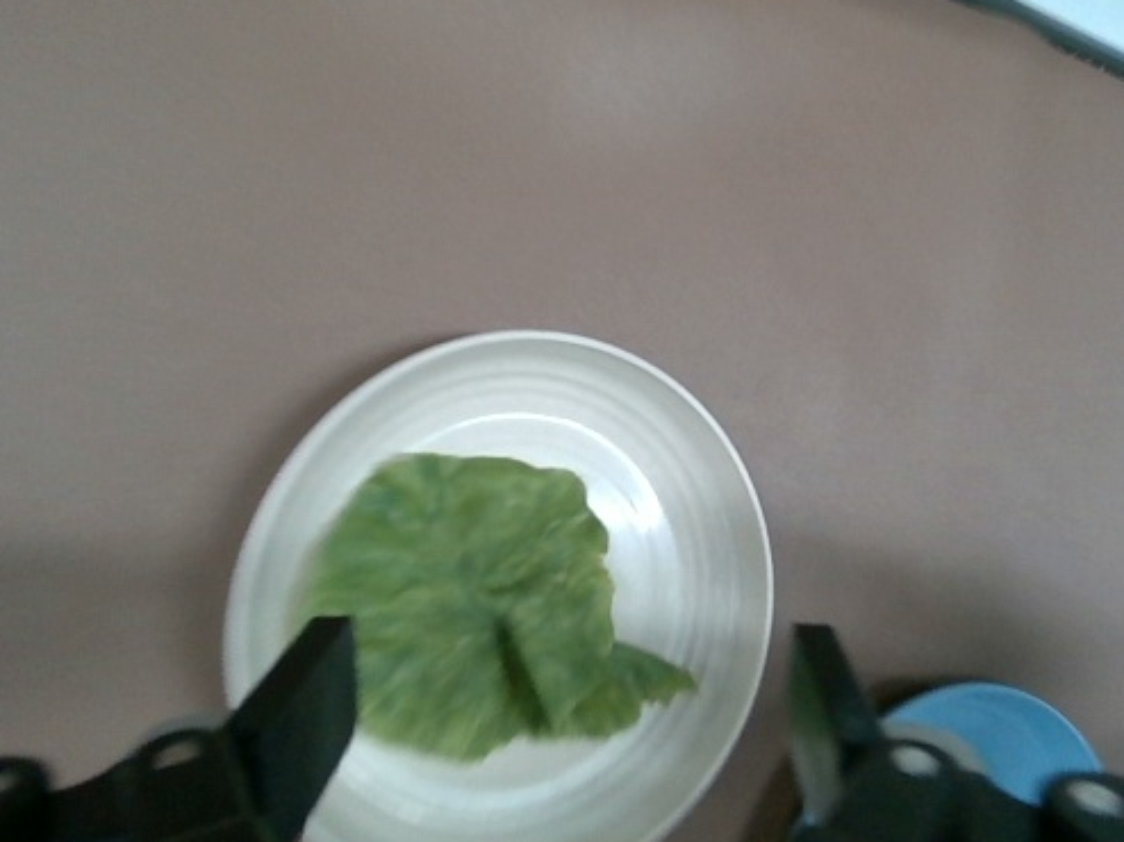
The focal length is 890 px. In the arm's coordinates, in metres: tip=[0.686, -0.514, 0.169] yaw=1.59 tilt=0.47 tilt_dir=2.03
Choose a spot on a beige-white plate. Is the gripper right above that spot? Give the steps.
Beige-white plate: pixel (547, 811)
Where the gripper would land: (412, 569)
Gap right in the image: about 0.049 m
Gap up in the image: about -0.091 m
Image right, in the arm's axes = (cos(yaw), sin(yaw)) = (cos(1.59), sin(1.59)) = (-0.019, 1.000)
Image up, in the arm's axes = (-sin(yaw), cos(yaw)) = (-1.000, -0.019)
Move = gap right * image right + gap up * image up = 0.049 * (-0.019, 1.000) + (-0.091) * (-1.000, -0.019) = (0.090, 0.051) m
Goal = tip + move = (0.686, -0.514) + (0.090, 0.051) = (0.776, -0.463) m
Length of the move = sqrt(0.090^2 + 0.051^2) = 0.103 m
Lined up (within 0.02 m)? 0.103 >= 0.02, so no
